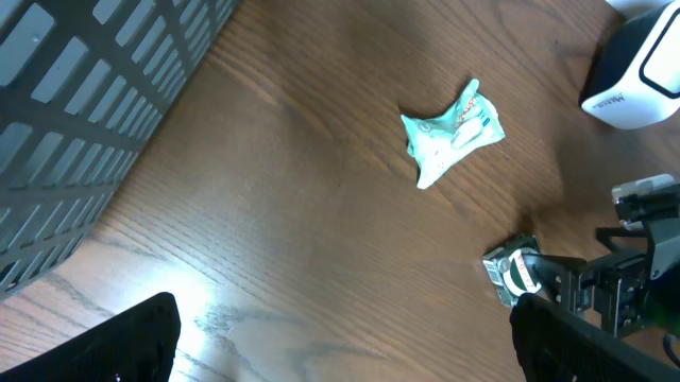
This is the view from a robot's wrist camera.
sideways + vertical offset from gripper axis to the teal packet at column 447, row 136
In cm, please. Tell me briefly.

The gripper should go 10.7cm right and 3.2cm down.

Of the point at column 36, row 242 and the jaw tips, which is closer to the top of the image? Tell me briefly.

The point at column 36, row 242 is nearer the top of the image than the jaw tips.

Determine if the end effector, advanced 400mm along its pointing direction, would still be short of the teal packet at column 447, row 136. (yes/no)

No

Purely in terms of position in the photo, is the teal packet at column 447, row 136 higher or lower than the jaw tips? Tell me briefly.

The teal packet at column 447, row 136 is higher in the photo.

